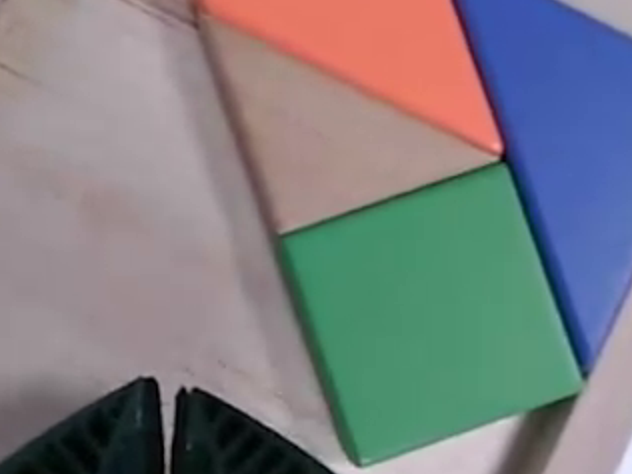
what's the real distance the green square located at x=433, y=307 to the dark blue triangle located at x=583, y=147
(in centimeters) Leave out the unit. 3.2
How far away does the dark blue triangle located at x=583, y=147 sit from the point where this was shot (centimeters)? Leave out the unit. 13.2
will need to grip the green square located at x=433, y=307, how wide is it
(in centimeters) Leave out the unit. 3.5
